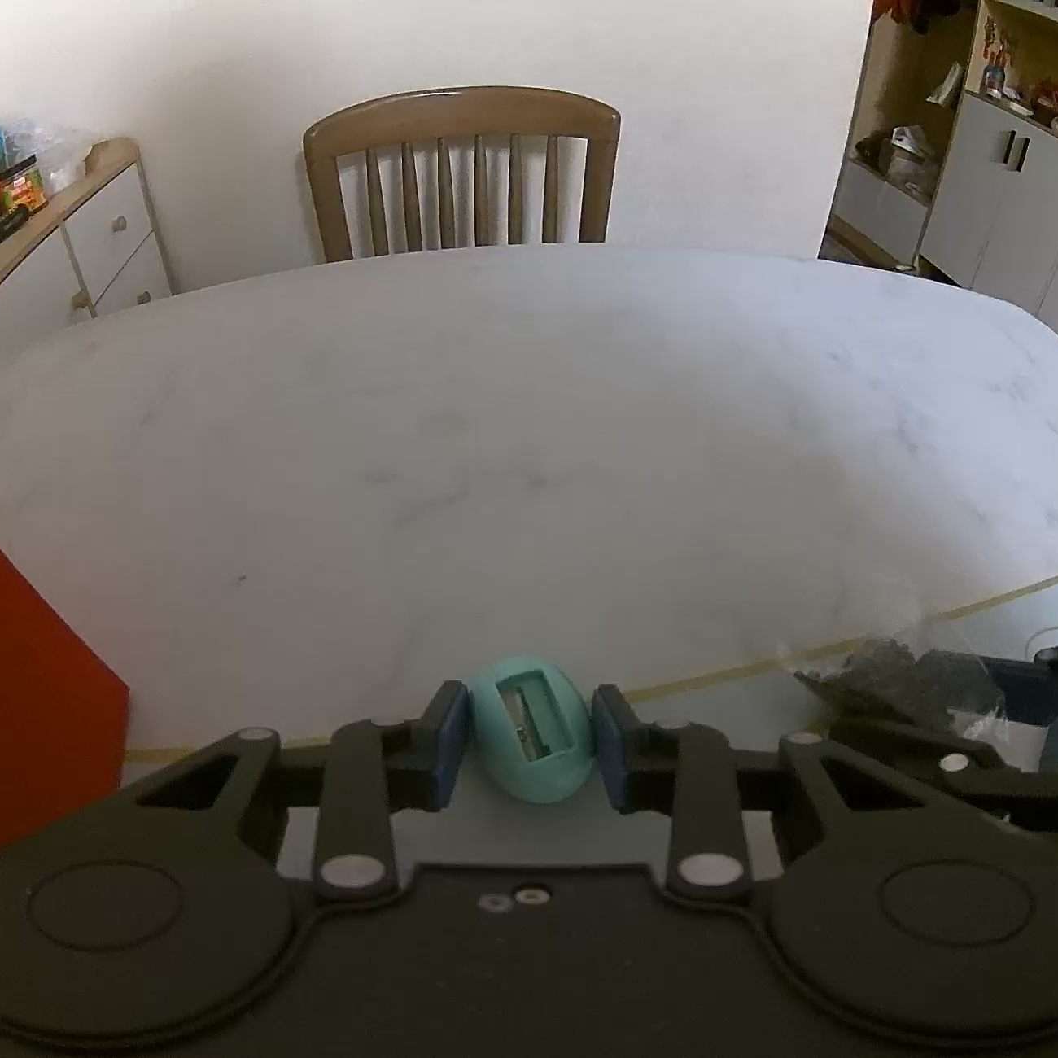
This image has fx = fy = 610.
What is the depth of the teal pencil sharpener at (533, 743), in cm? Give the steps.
Physical size ~ 3.7 cm
Edge pixels: (522, 656), (542, 802)
Size in the image = sqrt((542 - 522)**2 + (802 - 656)**2) = 147 px
Depth = focal length * physical size / size in the image = 610 * 3.7 / 147 = 15.4 cm
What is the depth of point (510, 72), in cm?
72.4
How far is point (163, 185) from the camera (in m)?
0.712
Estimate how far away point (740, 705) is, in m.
0.177
